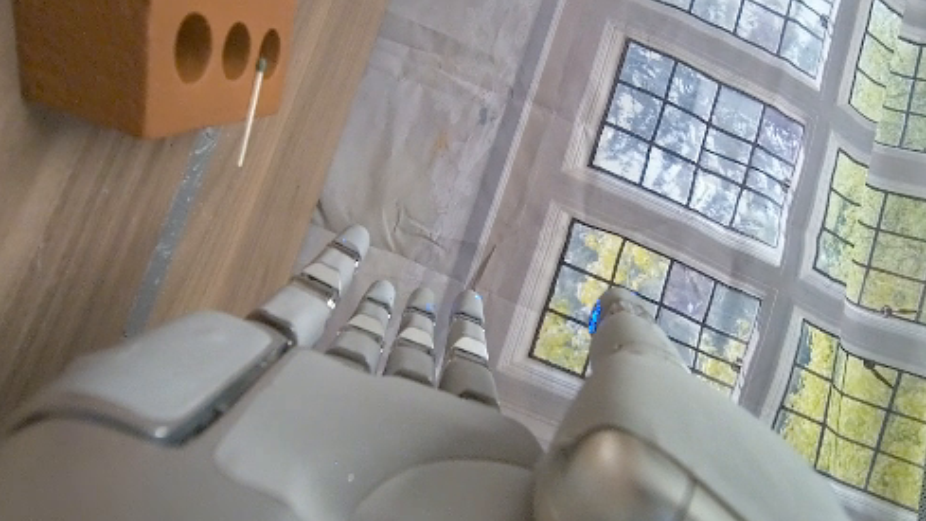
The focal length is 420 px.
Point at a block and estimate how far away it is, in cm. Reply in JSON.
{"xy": [135, 29], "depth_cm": 12.0}
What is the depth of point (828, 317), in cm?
56.4
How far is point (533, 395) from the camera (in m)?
0.492
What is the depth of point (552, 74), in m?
0.527
